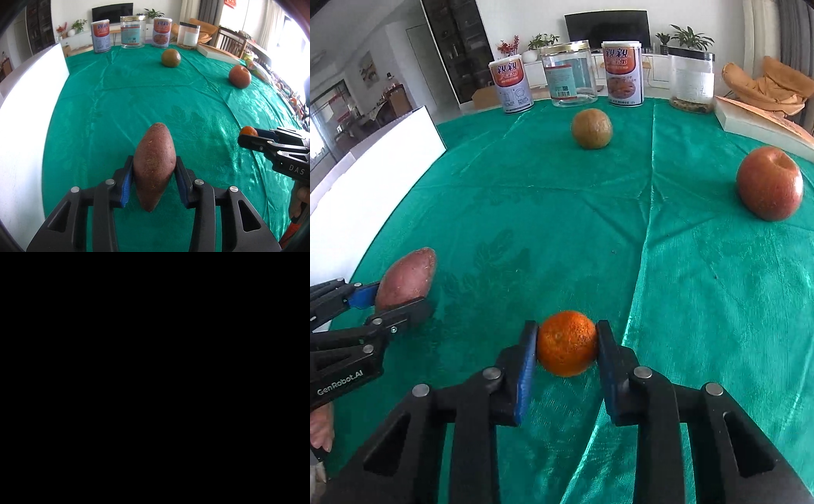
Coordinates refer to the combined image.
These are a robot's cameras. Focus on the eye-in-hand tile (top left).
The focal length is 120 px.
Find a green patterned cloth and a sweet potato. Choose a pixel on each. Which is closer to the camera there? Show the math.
Green patterned cloth: pixel (135, 97), depth ≈ 19.0 cm
Sweet potato: pixel (154, 170), depth ≈ 8.8 cm
Comparison: 8.8 < 19.0
Answer: sweet potato
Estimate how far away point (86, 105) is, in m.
0.17
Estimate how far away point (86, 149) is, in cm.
13.1
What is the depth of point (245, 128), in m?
0.13
